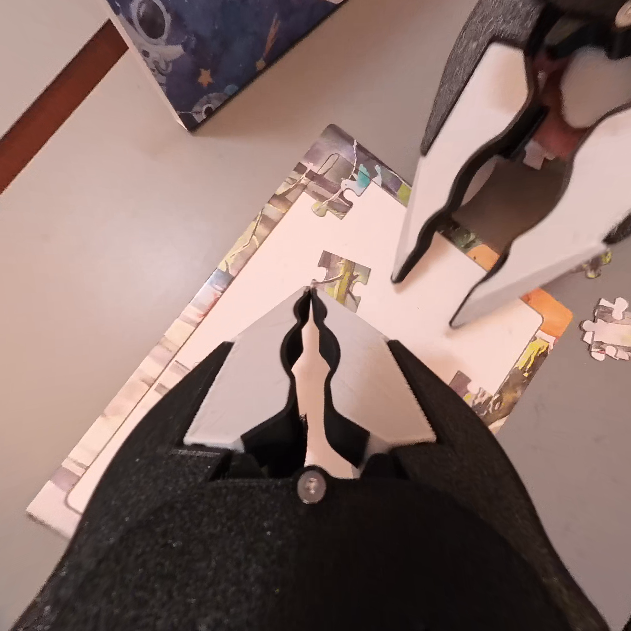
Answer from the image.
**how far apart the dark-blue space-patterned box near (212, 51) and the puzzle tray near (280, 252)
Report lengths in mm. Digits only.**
111

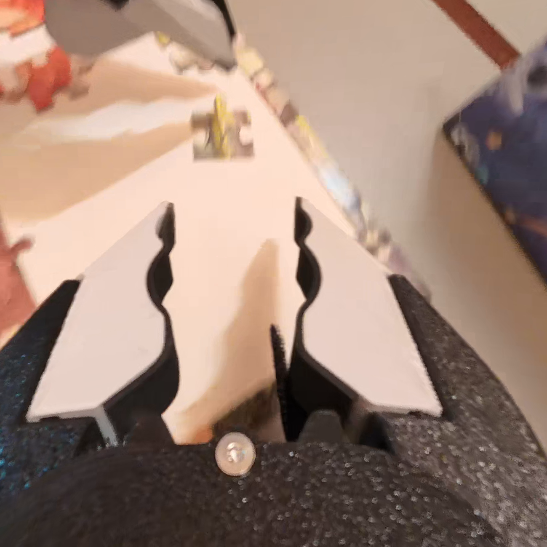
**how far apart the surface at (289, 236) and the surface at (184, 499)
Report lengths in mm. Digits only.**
142

